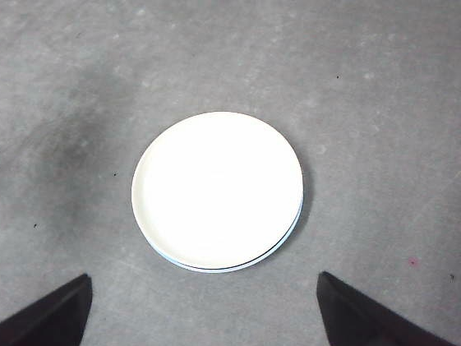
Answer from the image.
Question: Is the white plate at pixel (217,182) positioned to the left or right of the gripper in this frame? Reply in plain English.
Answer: To grasp the white plate at pixel (217,182), the jaws have to slide right.

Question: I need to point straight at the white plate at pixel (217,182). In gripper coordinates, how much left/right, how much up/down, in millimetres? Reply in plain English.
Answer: The in-plane displacement from the gripper axis to the white plate at pixel (217,182) amounts to 16 millimetres right and 82 millimetres down.

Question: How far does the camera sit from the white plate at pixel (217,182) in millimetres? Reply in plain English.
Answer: As far as I can tell, the white plate at pixel (217,182) is 470 millimetres from the camera.

